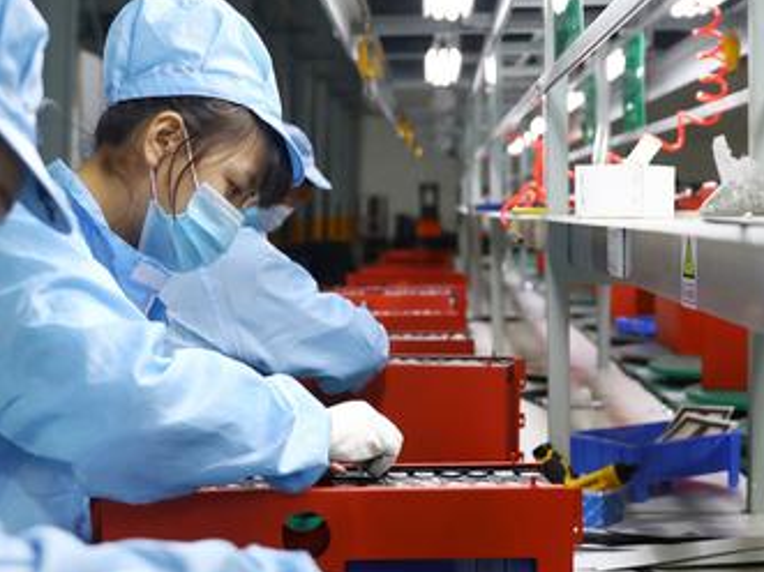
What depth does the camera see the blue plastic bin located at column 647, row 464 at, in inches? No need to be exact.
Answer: 120 in
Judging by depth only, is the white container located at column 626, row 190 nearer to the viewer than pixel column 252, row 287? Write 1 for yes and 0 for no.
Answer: 1
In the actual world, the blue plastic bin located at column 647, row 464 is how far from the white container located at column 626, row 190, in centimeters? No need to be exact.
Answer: 54 cm
